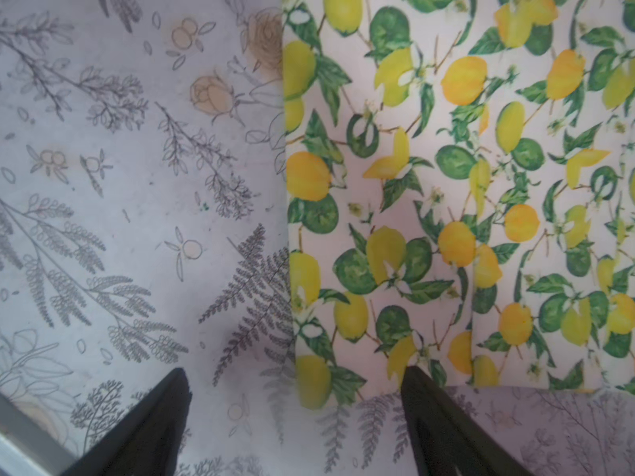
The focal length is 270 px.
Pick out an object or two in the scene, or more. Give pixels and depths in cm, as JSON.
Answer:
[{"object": "lemon skirt", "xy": [476, 206], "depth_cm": 15.4}]

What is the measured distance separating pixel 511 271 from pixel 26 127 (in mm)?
243

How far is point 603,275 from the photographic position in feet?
0.58

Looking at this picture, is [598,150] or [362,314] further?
[598,150]

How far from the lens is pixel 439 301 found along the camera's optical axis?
14.9 centimetres

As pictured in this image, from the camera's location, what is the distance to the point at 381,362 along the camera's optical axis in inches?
5.37

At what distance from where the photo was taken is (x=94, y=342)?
0.11 m

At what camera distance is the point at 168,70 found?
111mm

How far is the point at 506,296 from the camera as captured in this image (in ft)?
0.53

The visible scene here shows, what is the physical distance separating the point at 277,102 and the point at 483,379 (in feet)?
0.58

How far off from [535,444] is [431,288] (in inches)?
4.63

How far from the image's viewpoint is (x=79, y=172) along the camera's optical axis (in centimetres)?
10.3

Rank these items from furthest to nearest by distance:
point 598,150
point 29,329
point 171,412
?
point 598,150 → point 29,329 → point 171,412

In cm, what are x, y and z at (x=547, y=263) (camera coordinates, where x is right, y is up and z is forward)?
(13.3, -1.4, 16.8)

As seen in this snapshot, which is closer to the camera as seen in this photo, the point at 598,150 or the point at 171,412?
the point at 171,412

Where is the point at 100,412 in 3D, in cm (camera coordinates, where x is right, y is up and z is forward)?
(-9.3, -7.0, 10.8)

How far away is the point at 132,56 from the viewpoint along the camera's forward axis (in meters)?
0.11

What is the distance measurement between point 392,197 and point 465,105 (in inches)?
2.45
